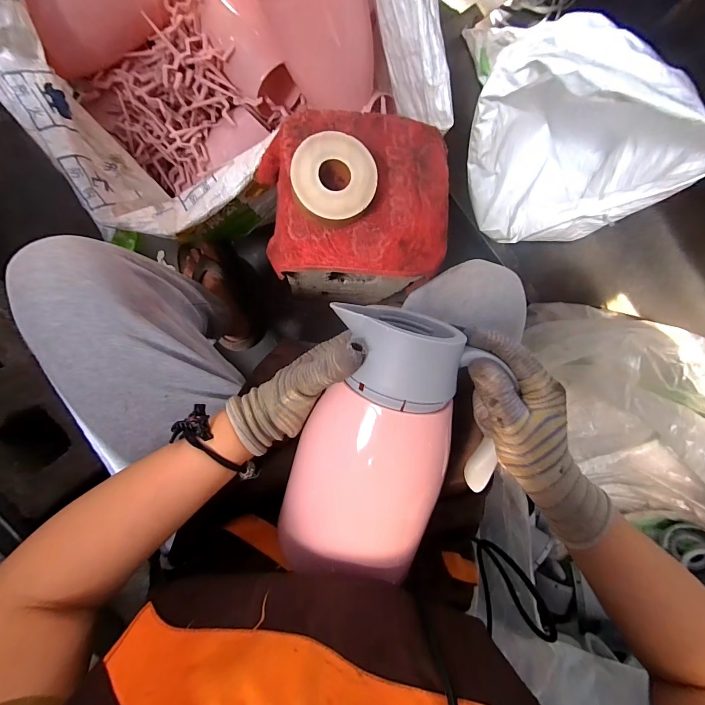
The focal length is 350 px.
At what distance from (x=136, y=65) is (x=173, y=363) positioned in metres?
0.515

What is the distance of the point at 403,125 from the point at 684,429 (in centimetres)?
57.1

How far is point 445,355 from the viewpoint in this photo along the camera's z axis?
0.258 metres

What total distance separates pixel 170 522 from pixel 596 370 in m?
0.686

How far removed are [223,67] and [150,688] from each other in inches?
28.78

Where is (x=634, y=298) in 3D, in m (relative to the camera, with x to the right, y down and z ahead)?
(0.775, -0.148, 0.948)

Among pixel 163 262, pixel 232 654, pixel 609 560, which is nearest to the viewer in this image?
pixel 232 654

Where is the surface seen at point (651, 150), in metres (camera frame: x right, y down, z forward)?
(0.569, -0.384, 0.658)

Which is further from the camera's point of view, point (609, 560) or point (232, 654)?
point (609, 560)

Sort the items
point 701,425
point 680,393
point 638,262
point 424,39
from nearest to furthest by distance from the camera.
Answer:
point 424,39 → point 701,425 → point 680,393 → point 638,262

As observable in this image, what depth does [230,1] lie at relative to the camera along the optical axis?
54.5cm

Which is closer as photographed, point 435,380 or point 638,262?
point 435,380

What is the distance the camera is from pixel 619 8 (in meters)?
0.925

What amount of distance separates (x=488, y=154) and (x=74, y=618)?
78.5 cm

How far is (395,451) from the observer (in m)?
0.285

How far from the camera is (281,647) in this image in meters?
0.206

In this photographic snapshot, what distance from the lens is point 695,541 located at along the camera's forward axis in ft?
2.190

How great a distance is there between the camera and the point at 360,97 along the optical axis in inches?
21.58

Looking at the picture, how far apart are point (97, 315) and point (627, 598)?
506mm

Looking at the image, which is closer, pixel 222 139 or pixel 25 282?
pixel 25 282

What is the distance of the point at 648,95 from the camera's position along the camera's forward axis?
18.34 inches

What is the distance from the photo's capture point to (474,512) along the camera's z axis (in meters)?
0.439

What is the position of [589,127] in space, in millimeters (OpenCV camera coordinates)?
(570, -540, 830)
